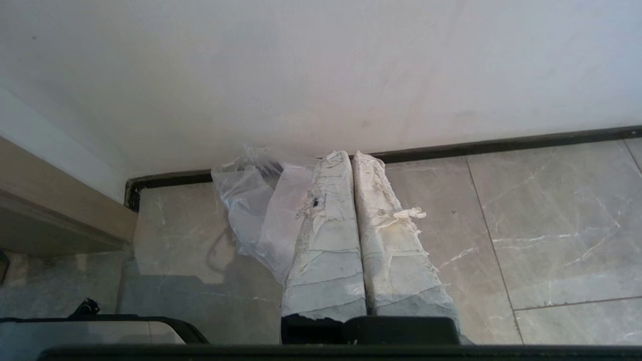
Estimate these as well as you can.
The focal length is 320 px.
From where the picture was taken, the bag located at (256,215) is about 0.533 m away.
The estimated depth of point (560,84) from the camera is 0.608 m.
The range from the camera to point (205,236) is 0.754 m.
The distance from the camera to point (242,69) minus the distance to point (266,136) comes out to -0.180 m.
